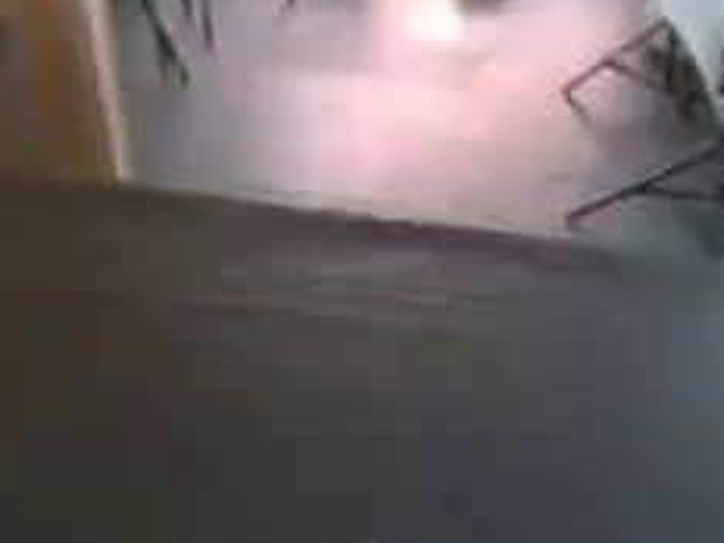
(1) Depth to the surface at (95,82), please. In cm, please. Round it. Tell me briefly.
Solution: About 119 centimetres.
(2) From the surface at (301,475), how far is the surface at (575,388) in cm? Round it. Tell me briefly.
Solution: About 12 centimetres, straight-line.
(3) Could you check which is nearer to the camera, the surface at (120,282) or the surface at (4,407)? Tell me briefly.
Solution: The surface at (4,407) is nearer the lens.
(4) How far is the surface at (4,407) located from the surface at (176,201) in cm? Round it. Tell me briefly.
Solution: Straight line: 20 centimetres.
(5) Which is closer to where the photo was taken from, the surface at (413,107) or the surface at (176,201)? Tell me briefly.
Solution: Going with the surface at (176,201).
